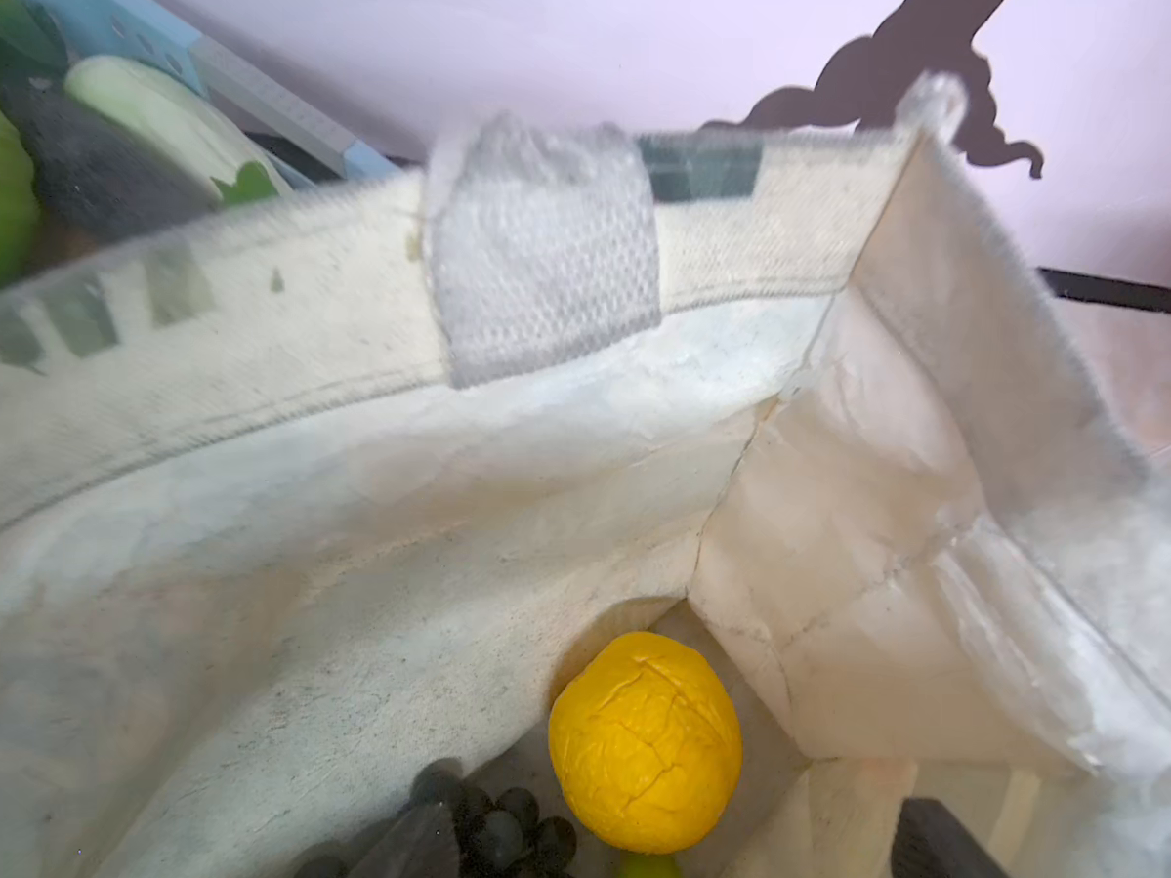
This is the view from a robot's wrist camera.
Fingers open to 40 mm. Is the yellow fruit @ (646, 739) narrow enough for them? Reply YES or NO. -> NO
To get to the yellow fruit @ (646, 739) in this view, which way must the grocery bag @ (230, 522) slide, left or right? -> right
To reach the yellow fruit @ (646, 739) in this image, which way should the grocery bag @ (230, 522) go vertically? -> down
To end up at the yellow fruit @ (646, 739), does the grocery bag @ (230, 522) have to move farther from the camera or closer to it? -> farther
